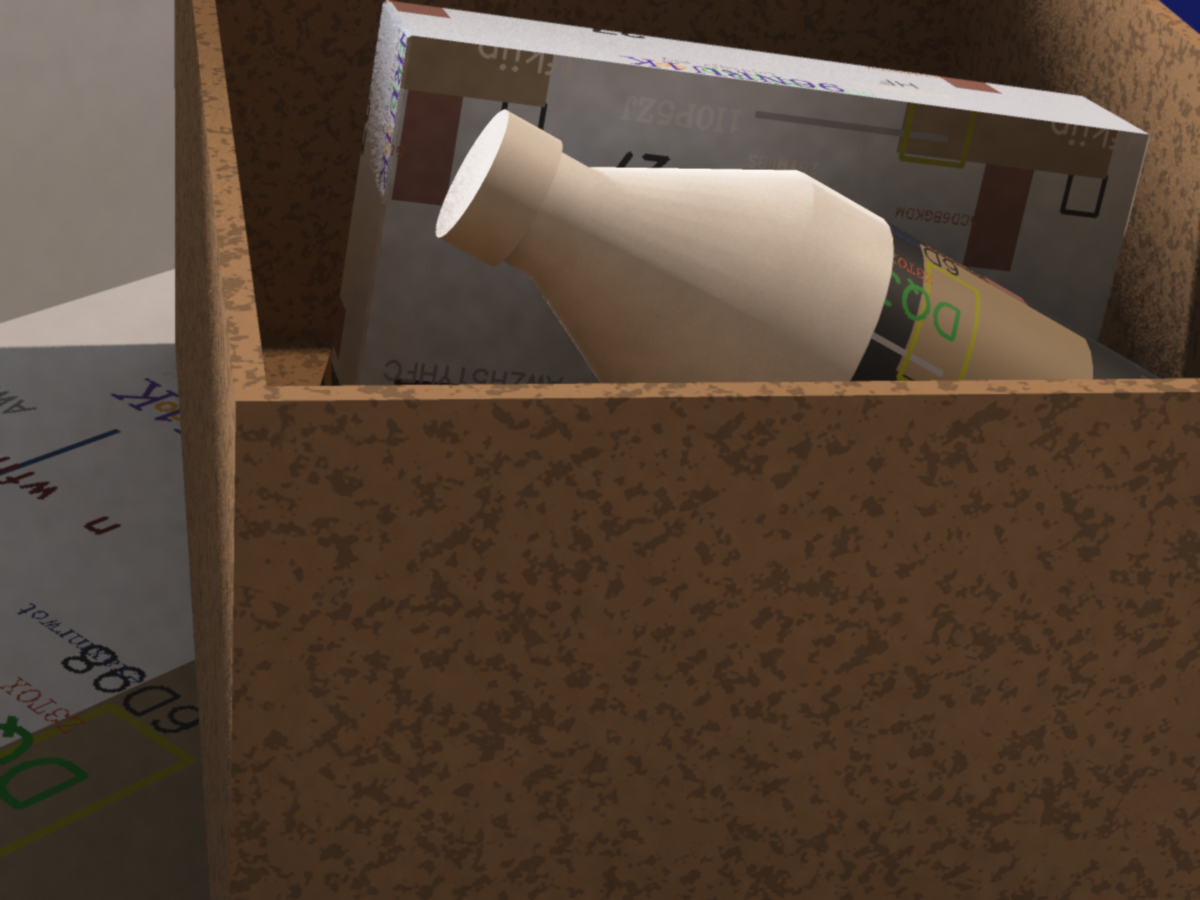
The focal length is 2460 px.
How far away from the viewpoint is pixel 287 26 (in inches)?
30.42

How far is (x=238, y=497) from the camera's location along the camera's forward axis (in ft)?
1.390

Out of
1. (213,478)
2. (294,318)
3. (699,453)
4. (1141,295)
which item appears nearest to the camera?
(699,453)

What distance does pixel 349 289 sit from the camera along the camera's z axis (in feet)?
1.947

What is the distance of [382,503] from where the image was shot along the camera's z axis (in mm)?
429

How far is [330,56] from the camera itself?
0.780 m

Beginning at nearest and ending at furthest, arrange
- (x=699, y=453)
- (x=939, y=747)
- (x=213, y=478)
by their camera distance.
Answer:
1. (x=699, y=453)
2. (x=939, y=747)
3. (x=213, y=478)

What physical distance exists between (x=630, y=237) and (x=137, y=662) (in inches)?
8.62

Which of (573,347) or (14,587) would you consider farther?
(14,587)

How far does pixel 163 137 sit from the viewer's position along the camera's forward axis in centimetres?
97.4

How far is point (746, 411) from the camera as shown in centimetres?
43.4

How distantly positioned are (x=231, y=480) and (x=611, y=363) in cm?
10.7

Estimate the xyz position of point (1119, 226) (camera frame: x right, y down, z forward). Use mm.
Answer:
(127, -55, 602)

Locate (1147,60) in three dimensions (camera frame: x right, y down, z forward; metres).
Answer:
(0.148, -0.105, 0.664)

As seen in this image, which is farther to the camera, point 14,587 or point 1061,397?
point 14,587

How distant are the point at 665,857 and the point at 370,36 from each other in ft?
1.238

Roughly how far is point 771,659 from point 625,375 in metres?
0.081

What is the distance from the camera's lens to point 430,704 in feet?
1.479

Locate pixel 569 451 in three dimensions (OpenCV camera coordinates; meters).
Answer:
(-0.005, 0.000, 0.431)

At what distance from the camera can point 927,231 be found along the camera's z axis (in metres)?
0.592

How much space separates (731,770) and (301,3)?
0.380 meters

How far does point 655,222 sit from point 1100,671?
0.127m
